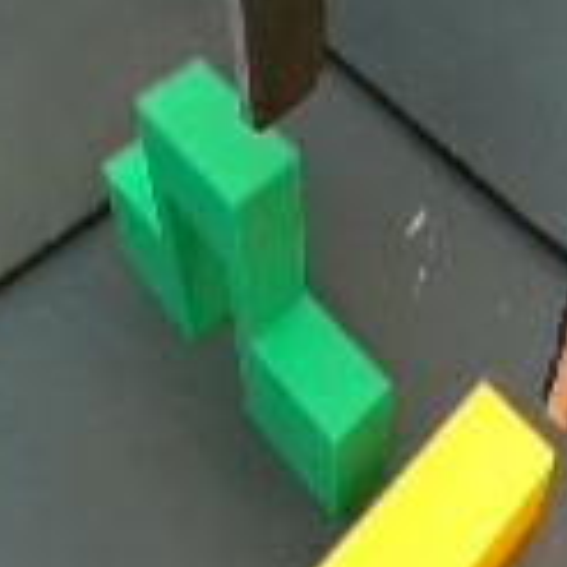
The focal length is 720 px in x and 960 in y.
Query: What's the range from the camera to the surface at [329, 338] in m?
Result: 0.290 metres
Query: Depth estimate for the surface at [486, 320], please. I need it in m.
Result: 0.348 metres
Query: Camera distance of the surface at [472, 43] in m?
Result: 0.391 metres
